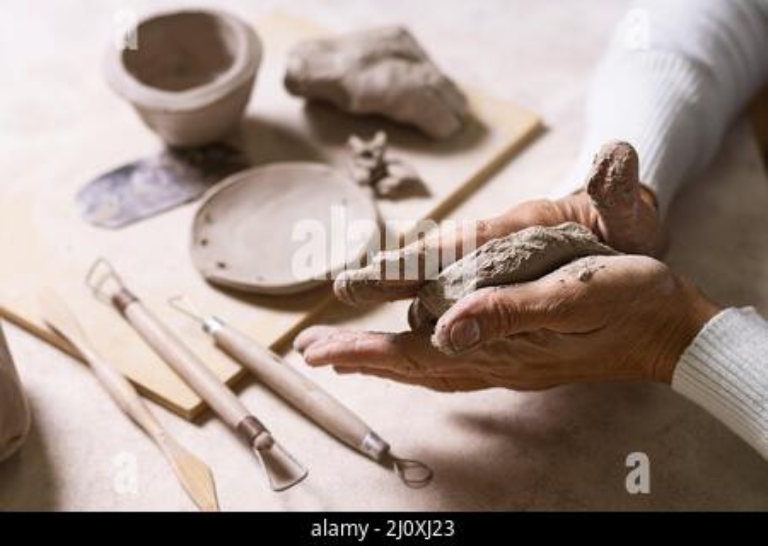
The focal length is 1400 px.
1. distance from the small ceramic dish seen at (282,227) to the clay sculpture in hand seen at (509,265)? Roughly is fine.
It's about 21 centimetres.
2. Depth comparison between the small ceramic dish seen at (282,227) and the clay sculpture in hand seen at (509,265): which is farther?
The small ceramic dish.
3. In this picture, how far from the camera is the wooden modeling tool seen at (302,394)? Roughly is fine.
Maybe 73 centimetres.
